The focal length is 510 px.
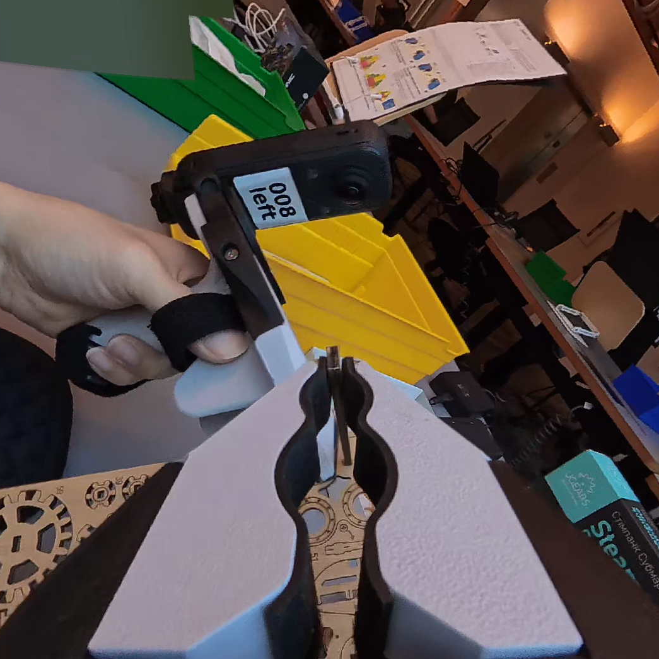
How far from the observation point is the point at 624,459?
1748mm

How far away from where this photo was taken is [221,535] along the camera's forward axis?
0.251ft

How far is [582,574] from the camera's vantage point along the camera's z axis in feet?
0.223

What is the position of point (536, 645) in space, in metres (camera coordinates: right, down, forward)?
(0.026, 0.040, 0.058)

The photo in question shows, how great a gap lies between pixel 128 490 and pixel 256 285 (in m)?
0.099

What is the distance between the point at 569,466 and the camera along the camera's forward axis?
361 mm

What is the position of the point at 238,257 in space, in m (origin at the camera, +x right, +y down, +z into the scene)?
(-0.038, -0.027, 0.218)

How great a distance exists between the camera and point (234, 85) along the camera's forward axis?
738 mm

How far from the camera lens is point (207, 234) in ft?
0.744

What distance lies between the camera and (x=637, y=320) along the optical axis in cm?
194.5

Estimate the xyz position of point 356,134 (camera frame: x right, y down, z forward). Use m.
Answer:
(0.014, -0.094, 0.273)

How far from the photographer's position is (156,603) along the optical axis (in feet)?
0.214

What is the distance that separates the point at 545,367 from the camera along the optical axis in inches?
78.83
